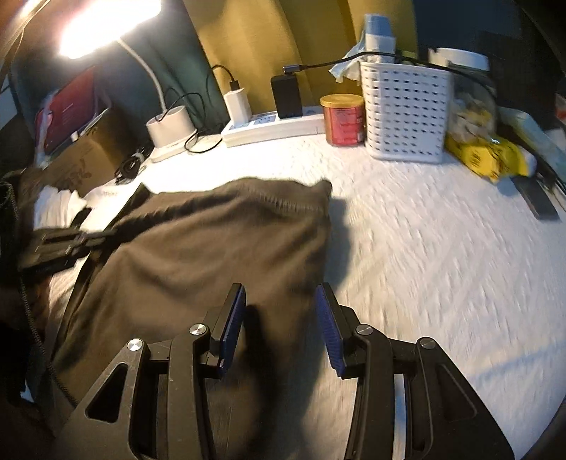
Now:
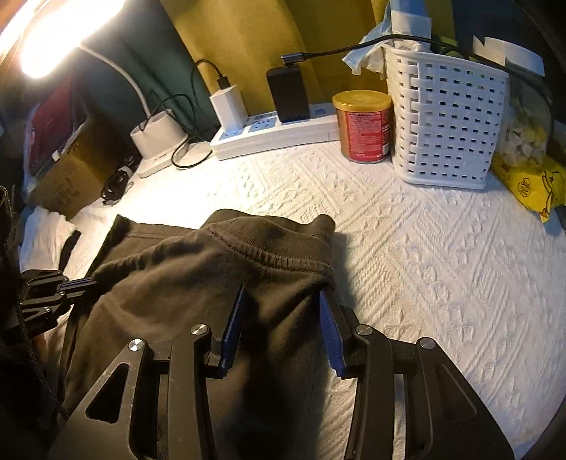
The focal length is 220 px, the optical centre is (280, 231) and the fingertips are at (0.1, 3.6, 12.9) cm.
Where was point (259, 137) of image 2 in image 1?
[261, 129]
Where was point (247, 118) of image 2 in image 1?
[251, 116]
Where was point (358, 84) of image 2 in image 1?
[341, 89]
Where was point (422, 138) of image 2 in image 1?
[384, 123]
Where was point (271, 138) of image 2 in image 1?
[271, 130]
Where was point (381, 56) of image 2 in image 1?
[357, 68]
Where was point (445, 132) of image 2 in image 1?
[401, 118]
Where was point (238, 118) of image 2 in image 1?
[245, 114]
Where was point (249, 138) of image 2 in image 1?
[254, 130]
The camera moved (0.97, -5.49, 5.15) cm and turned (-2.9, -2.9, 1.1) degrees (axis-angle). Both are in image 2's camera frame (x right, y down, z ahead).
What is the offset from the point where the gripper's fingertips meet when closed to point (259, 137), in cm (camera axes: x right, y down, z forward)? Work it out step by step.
In image 1: (261, 129)
Lens distortion: too large to triangulate
Depth ≈ 23.9 cm
Right of the camera ≈ -2.5 cm
Down from the camera ≈ -11.0 cm
Offset = (right, down, depth) − fingertips = (-2.5, -11.0, 23.9) − (0.1, 3.6, 12.9) = (-2.6, -14.6, 11.0) cm
Would the fingertips close on that exact spot? no
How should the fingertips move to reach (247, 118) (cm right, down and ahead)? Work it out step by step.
In image 1: (251, 116)
Lens distortion: too large to triangulate
Depth ≈ 26.9 cm
Right of the camera ≈ -4.5 cm
Down from the camera ≈ -15.4 cm
Offset = (right, down, depth) − fingertips = (-4.5, -15.4, 26.9) − (0.1, 3.6, 12.9) = (-4.6, -19.0, 14.0) cm
Would the fingertips close on that exact spot? no
